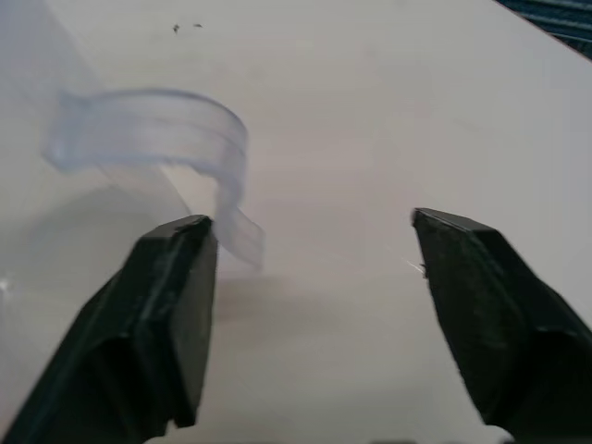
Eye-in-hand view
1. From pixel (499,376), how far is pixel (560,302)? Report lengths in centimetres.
1.7
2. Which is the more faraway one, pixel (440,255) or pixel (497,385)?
pixel (440,255)
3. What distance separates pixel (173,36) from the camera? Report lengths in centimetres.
22.1
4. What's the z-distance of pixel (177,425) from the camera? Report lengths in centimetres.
6.8
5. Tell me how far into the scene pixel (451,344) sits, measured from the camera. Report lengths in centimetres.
7.8
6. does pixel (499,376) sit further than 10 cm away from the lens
No
